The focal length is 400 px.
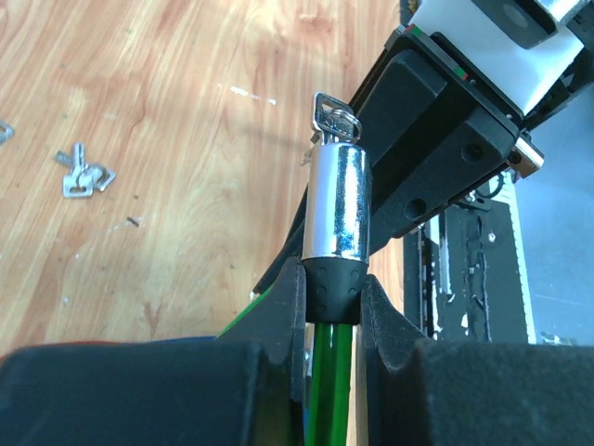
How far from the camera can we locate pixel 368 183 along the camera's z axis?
0.427 ft

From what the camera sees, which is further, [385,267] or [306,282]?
[385,267]

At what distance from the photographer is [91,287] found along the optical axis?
10.86 inches

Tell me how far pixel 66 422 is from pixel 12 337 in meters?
0.269

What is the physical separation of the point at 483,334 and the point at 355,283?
31.0 cm

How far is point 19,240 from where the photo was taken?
0.273 m

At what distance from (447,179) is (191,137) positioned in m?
0.248

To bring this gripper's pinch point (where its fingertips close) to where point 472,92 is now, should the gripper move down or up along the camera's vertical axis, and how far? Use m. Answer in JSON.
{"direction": "up", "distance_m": 0.068}

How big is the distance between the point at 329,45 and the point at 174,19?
0.163 m

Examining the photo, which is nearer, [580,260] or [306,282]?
[306,282]

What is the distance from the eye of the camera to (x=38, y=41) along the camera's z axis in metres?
0.331

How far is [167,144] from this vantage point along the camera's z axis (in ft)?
1.097

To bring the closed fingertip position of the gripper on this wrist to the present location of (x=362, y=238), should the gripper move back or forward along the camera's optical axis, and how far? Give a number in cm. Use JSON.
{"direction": "back", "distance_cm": 2.4}

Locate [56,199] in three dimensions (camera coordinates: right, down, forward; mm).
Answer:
(-163, -16, 290)

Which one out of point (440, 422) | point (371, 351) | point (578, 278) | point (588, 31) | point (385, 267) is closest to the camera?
point (440, 422)

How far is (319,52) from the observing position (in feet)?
1.443

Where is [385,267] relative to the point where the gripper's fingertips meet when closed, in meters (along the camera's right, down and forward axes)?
(0.066, 0.020, 0.213)

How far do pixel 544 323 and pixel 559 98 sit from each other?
26.6 cm

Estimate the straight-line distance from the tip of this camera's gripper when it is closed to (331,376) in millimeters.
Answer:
43

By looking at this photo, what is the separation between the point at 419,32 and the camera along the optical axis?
147mm

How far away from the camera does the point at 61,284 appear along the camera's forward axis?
0.271 meters

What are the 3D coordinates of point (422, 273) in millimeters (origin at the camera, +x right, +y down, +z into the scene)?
(123, 49, 379)

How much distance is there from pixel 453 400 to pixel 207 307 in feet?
0.915

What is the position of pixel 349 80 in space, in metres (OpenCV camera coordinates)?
(0.059, -0.157, 0.440)

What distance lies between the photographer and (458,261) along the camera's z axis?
1.298ft

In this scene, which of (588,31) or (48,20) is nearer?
(588,31)

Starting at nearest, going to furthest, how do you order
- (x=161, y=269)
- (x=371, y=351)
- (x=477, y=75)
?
(x=371, y=351)
(x=477, y=75)
(x=161, y=269)
